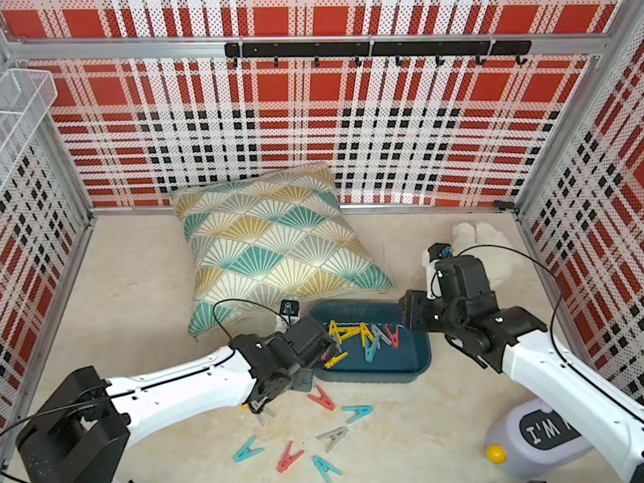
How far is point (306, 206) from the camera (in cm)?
102.4
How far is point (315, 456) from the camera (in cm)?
84.4
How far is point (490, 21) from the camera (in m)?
0.900
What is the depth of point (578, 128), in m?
1.044
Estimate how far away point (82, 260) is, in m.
1.151
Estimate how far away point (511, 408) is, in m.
0.796
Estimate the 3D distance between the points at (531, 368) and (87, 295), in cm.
92.8
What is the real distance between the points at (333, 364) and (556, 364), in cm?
48.2
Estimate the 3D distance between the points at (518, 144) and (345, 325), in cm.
62.1
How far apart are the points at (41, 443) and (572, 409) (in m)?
0.556
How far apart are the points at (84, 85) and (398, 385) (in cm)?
92.0
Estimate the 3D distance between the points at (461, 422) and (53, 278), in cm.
98.0
